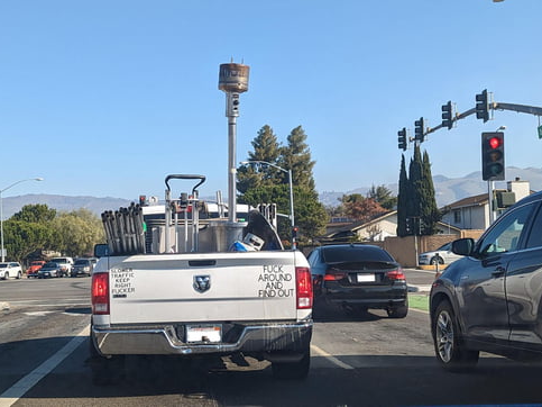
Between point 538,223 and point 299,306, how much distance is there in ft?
7.65

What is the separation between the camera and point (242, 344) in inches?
270

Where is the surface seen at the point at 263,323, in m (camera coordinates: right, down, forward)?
(-0.08, 1.16, 6.92)

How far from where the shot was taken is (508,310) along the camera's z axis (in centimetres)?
656

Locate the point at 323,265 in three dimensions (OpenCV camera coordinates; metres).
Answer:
(1.02, 1.21, 13.82)

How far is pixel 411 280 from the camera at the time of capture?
28.6m

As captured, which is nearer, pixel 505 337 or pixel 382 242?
pixel 505 337

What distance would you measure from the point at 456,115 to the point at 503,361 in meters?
16.5

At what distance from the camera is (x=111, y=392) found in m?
7.17

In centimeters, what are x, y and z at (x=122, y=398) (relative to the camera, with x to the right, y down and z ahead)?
(-145, 191, 692)

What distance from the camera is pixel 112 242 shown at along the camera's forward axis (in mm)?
8089

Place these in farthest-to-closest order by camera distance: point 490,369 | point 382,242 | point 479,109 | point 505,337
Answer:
point 382,242 → point 479,109 → point 490,369 → point 505,337

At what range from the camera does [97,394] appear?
7134 mm

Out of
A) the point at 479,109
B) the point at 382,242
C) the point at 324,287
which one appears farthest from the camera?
the point at 382,242

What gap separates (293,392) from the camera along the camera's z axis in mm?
7018

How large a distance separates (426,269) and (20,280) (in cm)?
2891

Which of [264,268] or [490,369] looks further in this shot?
[490,369]

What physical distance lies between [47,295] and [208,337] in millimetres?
21111

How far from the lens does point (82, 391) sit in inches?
286

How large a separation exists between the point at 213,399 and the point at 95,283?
62.6 inches

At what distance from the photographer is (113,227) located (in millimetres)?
8020

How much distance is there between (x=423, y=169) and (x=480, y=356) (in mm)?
42631

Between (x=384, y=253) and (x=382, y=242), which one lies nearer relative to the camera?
(x=384, y=253)
